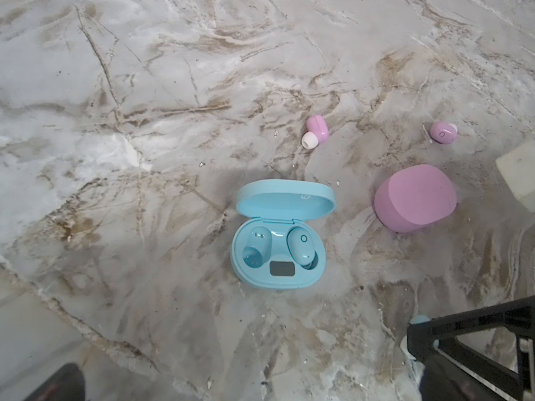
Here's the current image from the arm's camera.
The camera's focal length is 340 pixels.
Operator: Horizontal position check: is the blue earbud at pixel [299, 241] right or left of the pink case at pixel [415, 199] in the image?
Robot: Left.
Operator: With the gripper heading straight on, would it miss the blue charging case at pixel [279, 203] by more than 10 mm? Answer yes or no.
Robot: Yes.
